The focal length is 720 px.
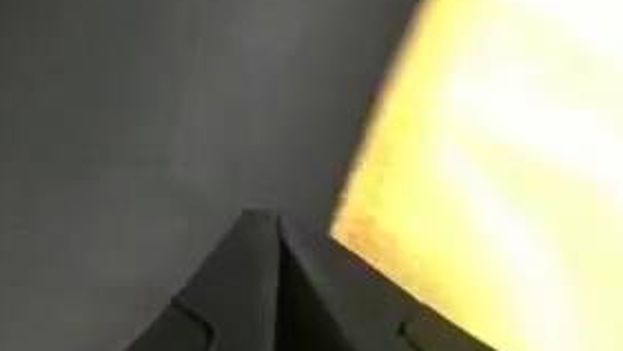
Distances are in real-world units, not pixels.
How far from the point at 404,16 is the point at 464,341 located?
0.073 metres

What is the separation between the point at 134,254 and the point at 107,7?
0.138 ft

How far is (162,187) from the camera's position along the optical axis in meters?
0.107

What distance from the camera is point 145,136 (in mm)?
109

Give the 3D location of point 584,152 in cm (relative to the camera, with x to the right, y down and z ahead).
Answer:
(4.7, -0.4, 13.3)

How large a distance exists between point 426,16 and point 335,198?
1.56 inches

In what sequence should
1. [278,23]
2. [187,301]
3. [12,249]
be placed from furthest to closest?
[278,23], [12,249], [187,301]

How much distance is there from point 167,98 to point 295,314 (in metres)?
0.041

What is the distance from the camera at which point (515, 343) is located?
4.67 inches

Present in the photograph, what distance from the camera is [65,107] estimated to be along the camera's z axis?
4.22 inches

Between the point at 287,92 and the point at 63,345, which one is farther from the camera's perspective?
the point at 287,92

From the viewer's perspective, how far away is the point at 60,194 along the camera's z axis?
0.336 ft

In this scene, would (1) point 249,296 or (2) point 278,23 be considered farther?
(2) point 278,23

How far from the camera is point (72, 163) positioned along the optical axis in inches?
4.11

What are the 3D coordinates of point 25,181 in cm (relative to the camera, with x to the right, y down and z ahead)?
(-4.2, 0.1, 10.2)

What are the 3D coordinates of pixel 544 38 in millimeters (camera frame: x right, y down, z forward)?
(42, -25, 137)

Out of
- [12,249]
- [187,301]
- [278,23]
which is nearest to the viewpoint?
[187,301]

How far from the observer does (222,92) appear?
11.5 cm

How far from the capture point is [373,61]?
12.4cm

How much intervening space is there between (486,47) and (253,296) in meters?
0.075

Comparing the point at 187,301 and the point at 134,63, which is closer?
the point at 187,301

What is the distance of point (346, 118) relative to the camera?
11.9cm

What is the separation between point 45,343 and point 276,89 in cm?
5.2
